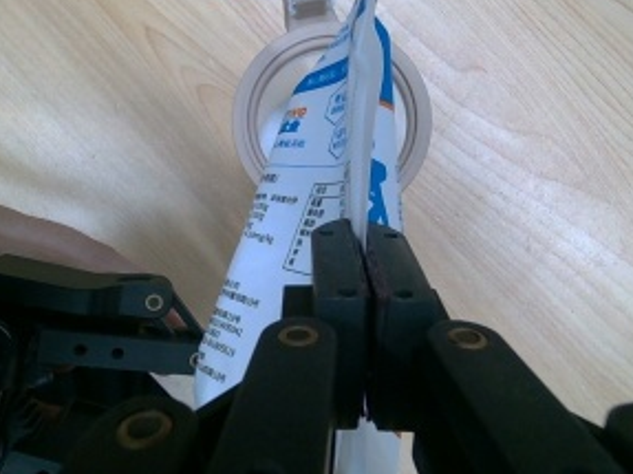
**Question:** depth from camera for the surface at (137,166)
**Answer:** 28.1 centimeters

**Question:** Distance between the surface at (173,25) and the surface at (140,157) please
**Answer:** 8.0 centimeters

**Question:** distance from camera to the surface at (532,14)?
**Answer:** 28.4 centimeters

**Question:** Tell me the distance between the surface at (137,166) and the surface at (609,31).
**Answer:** 29.0 centimeters

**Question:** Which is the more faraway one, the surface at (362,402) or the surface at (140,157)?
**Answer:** the surface at (140,157)

